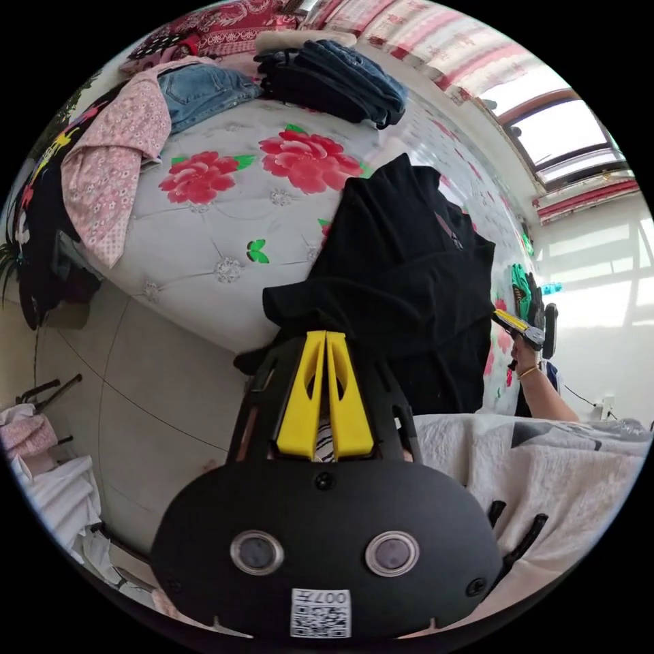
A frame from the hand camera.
Measured point to point, the black hoodie at x=402, y=286 and the flowered bed cover at x=225, y=225 are 280 mm apart.
The point at x=325, y=272 and the point at x=248, y=295 are 105 mm apart.
From the viewpoint of this photo, the black hoodie at x=402, y=286 is 293 mm away.
Seen from the camera, the flowered bed cover at x=225, y=225 lies at a depth of 212 mm.
The camera sees the point at x=353, y=308 at a depth of 262 mm.
The estimated depth of the point at x=408, y=334 from the camera is 294 mm.
The Euclidean distance from the point at x=334, y=253 to the point at x=353, y=308 measures 83 mm.
